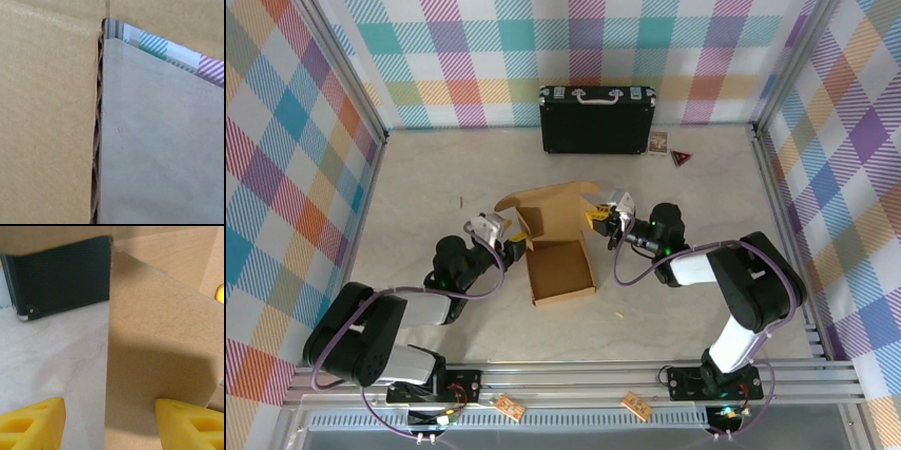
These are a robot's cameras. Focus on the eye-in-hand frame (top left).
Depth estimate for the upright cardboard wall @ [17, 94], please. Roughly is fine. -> Approximately 10 cm.
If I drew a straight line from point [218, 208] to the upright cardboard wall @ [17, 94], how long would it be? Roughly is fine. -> The distance is about 28 cm.
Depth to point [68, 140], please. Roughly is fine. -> Depth: 9 cm.
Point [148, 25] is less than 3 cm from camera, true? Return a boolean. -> false
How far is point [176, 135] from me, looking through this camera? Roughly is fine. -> 45 cm.
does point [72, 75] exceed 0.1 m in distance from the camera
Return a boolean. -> false
